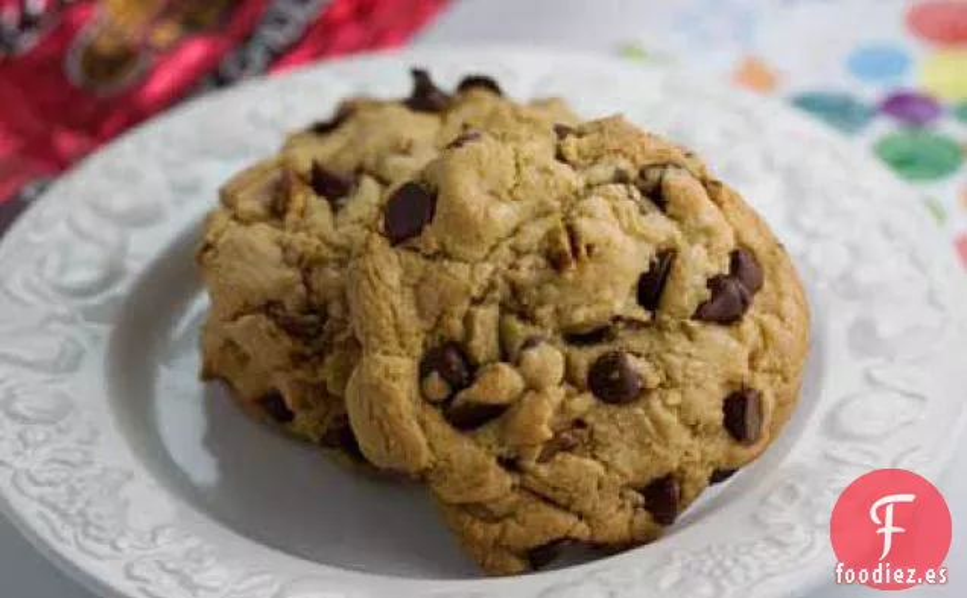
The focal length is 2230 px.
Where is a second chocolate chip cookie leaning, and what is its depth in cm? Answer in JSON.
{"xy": [570, 337], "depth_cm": 40.2}
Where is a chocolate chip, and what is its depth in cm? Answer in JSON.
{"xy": [408, 212], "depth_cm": 40.4}
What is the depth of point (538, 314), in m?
0.400
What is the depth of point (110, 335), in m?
0.465
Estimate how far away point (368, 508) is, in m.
0.433
